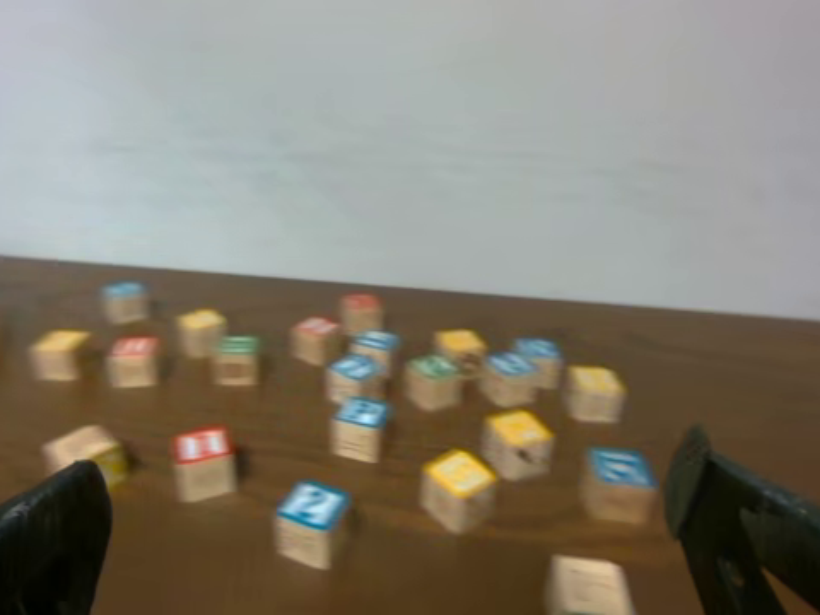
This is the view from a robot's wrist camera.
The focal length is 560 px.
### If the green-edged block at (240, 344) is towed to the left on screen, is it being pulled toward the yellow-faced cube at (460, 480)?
no

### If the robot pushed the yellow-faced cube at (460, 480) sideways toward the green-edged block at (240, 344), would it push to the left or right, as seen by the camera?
left

